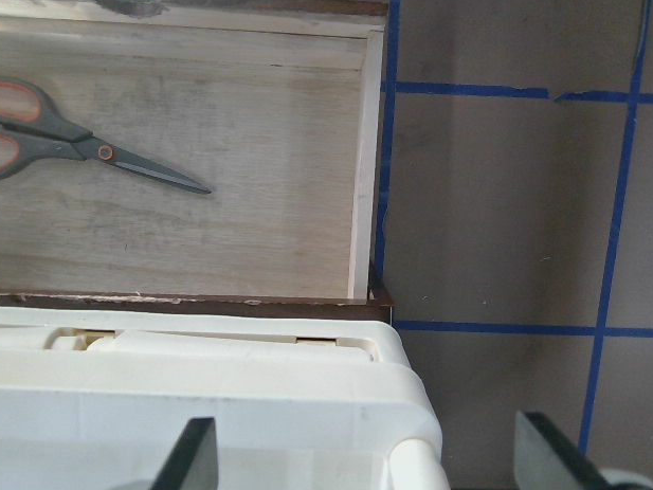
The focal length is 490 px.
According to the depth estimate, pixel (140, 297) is 28.5 cm from the camera.
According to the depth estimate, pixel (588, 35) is 45.8 cm from the camera.
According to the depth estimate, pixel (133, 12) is 30.8 cm from the camera.
